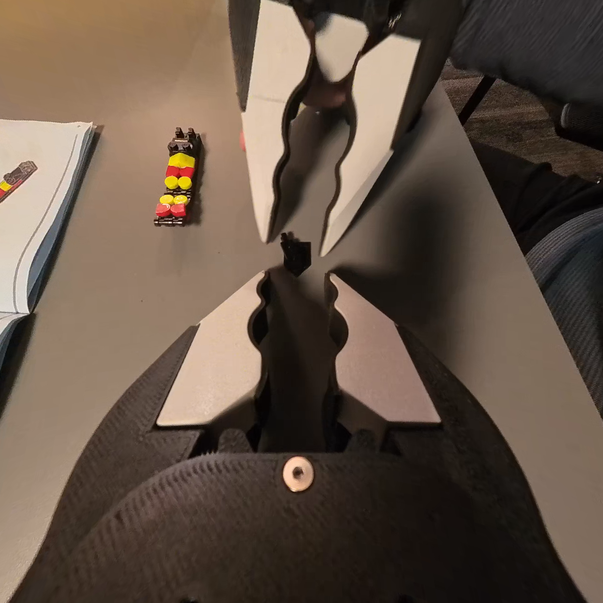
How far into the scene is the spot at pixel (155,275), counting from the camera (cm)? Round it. 15
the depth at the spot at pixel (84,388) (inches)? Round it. 5
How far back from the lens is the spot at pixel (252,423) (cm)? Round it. 7
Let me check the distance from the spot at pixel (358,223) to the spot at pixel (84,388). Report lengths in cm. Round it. 18
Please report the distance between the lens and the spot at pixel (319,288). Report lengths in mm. 154
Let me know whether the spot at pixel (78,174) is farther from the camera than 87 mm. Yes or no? yes
